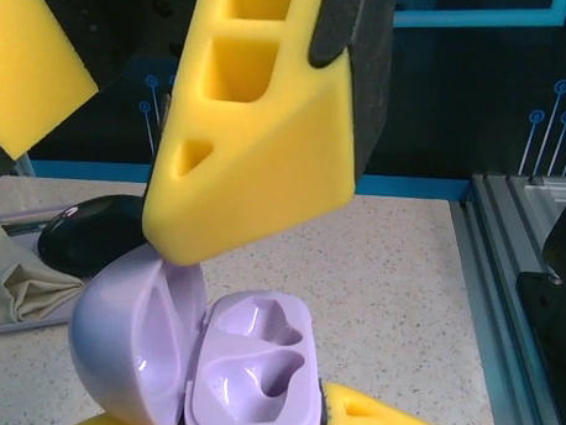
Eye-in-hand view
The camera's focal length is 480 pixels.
distance from pixel x=439, y=247 to the lid seen at x=130, y=339? -> about 54.1 centimetres
Which is the closer of the two, pixel x=122, y=20 or the lid seen at x=130, y=339? -> the lid seen at x=130, y=339
For this image, determine the depth of pixel x=202, y=104. -> about 7.1 centimetres
For this image, determine the depth of pixel x=540, y=412. -> about 39.3 centimetres
